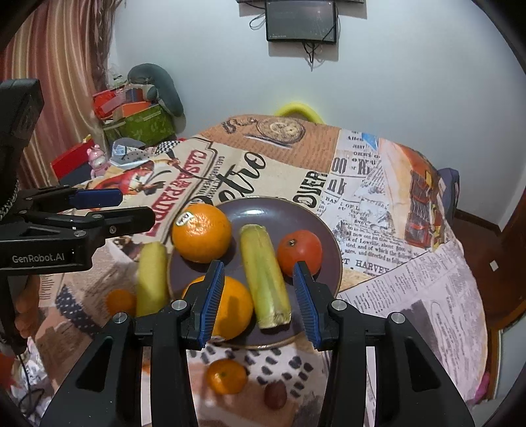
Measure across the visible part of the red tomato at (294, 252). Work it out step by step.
Physical span ≈ 4.6 cm
Endpoints: (276, 254), (323, 251)
Apparent span = sqrt((323 - 276)^2 + (254 - 251)^2) = 47 px
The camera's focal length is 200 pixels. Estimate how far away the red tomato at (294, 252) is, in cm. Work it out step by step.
Distance from the camera = focal length * physical span / apparent span = 200 * 4.6 / 47 = 19.6 cm
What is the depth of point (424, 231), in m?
0.25
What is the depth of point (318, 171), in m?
0.39
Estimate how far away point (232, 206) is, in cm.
27.4
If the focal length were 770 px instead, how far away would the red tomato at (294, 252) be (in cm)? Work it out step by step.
Distance from the camera = focal length * physical span / apparent span = 770 * 4.6 / 47 = 75.4 cm
